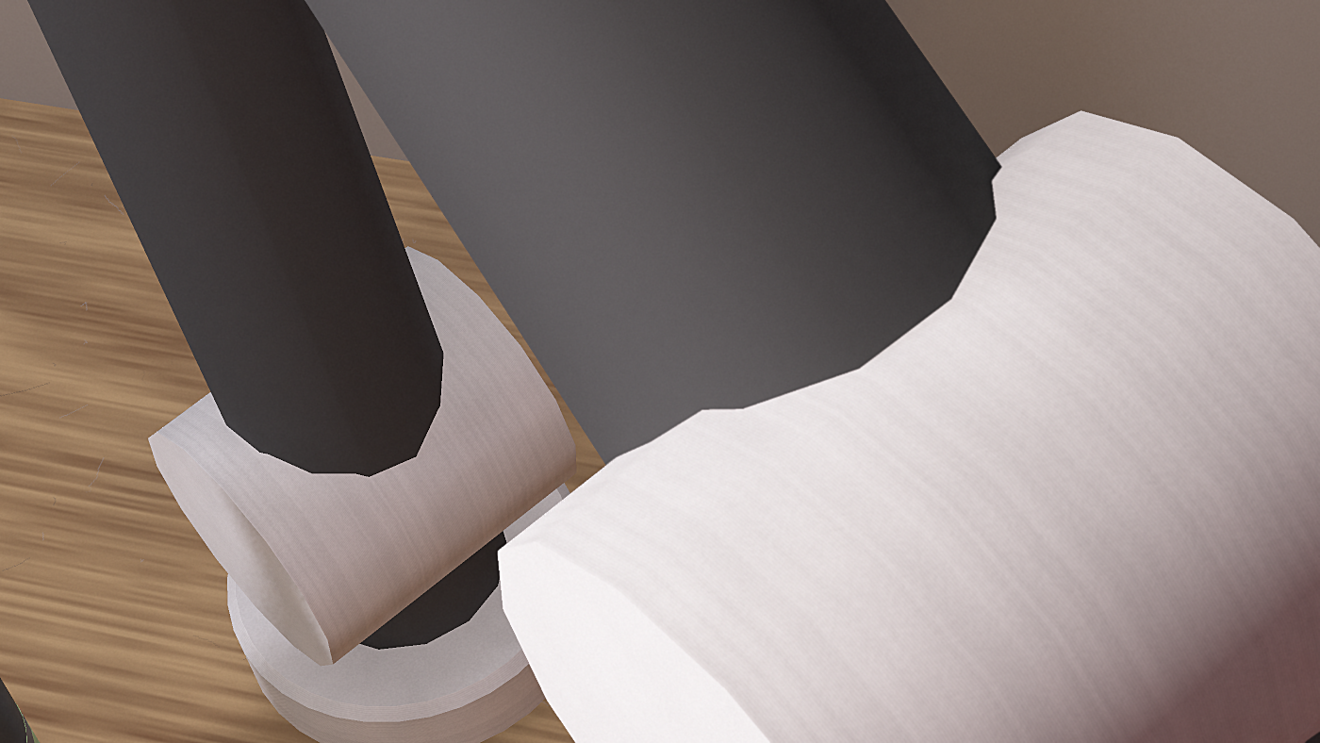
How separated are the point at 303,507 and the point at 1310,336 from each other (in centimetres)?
60.8

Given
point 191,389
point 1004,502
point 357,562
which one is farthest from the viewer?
point 191,389

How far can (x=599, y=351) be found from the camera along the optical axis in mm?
453

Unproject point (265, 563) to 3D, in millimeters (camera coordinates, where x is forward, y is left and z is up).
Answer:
(1022, 130, -63)

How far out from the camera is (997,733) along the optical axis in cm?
41.1

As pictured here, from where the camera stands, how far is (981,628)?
1.352ft

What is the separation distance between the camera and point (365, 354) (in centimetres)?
97.4

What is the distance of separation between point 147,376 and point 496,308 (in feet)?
0.460

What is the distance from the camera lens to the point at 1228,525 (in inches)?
16.69

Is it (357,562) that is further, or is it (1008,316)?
(357,562)

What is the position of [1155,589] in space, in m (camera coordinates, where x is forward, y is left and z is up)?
(0.420, -0.067, -0.030)

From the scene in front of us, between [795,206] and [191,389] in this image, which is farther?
[191,389]

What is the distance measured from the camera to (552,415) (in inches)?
40.88

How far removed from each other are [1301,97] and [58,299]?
0.501m

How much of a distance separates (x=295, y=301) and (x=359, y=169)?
0.146 ft

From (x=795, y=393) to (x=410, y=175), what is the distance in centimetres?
84.2

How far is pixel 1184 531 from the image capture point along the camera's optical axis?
16.58 inches

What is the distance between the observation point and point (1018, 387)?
0.426 m

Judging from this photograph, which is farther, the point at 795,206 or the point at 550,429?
the point at 550,429

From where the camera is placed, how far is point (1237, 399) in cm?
42.7

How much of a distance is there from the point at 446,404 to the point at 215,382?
0.078m

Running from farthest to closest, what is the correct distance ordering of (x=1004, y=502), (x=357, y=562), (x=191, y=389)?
(x=191, y=389), (x=357, y=562), (x=1004, y=502)

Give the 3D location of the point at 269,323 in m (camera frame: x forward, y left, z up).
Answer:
(0.949, 0.120, 0.015)
